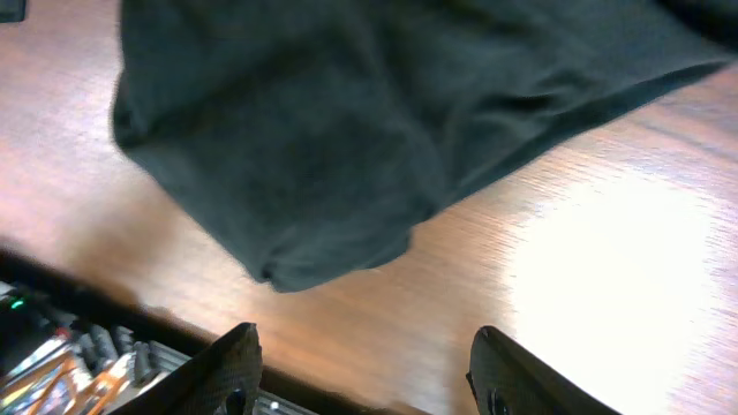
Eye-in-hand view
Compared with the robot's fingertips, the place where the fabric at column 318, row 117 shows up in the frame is higher.
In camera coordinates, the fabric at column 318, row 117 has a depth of 19 cm.
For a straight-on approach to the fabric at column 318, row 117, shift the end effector 2 cm left and 3 cm up.
